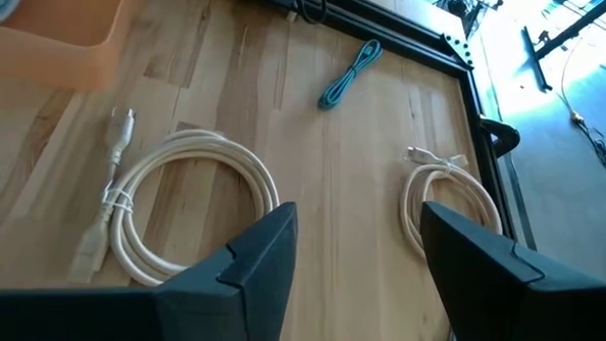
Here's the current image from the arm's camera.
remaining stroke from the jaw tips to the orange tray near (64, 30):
0.242 m.
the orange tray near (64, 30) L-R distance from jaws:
Left by 0.270 m.
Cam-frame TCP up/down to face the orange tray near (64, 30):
Up.
